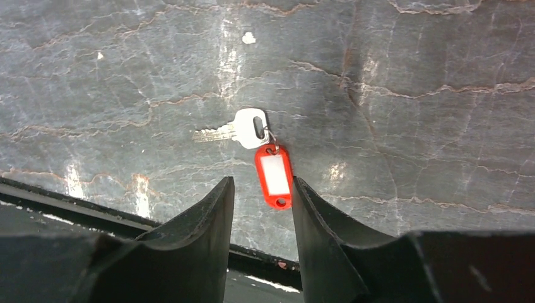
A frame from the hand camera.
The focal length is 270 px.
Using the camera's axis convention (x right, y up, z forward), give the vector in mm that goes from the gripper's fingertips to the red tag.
(7, 8, 24)
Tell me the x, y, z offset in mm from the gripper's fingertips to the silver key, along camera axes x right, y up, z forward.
(-15, 31, 22)
